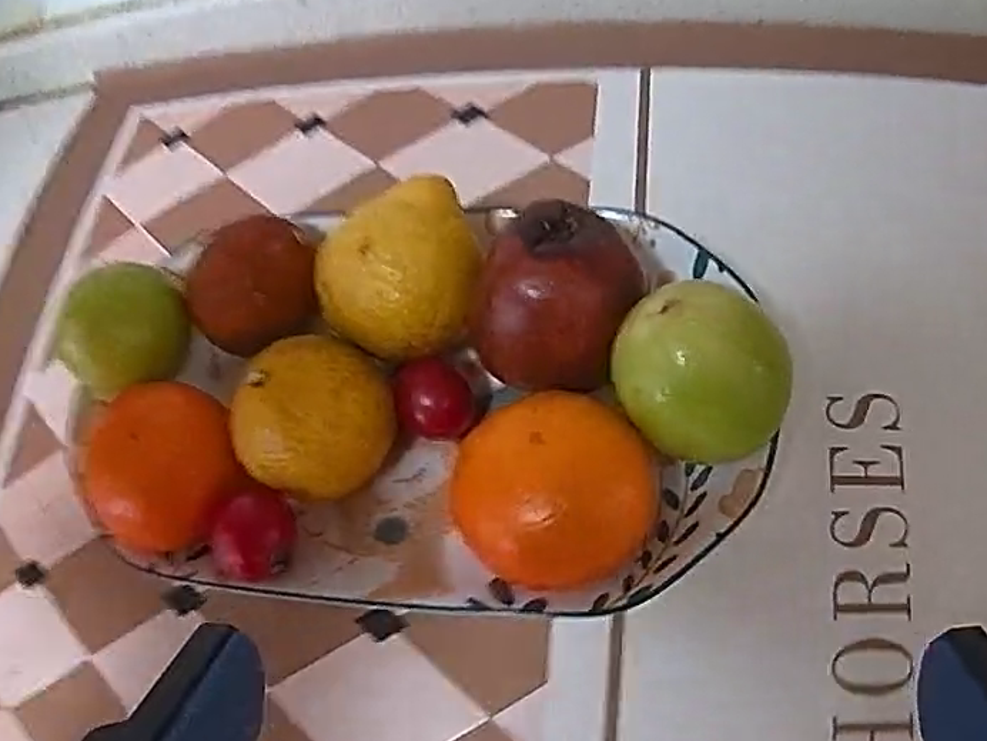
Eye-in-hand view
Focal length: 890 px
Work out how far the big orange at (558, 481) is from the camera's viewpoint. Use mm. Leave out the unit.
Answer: 258
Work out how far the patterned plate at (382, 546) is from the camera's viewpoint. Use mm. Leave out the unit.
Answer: 301
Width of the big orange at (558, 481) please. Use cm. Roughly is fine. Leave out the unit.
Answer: 6
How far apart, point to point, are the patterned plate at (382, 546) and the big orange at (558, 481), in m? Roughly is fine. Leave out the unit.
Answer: 0.08
